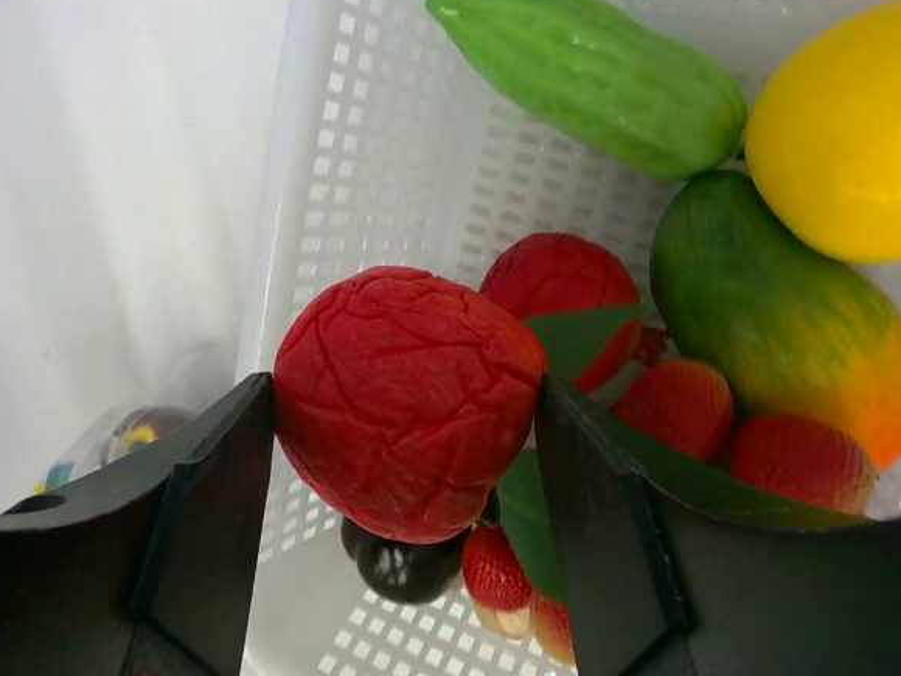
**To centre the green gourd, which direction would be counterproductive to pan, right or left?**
left

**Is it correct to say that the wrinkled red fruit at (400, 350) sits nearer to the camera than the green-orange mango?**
yes

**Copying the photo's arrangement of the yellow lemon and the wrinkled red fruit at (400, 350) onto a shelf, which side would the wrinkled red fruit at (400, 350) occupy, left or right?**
left

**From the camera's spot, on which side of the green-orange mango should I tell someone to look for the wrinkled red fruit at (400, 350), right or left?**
left

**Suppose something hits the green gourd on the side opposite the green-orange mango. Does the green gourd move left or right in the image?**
right

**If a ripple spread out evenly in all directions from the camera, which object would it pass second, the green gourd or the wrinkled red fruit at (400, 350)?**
the green gourd

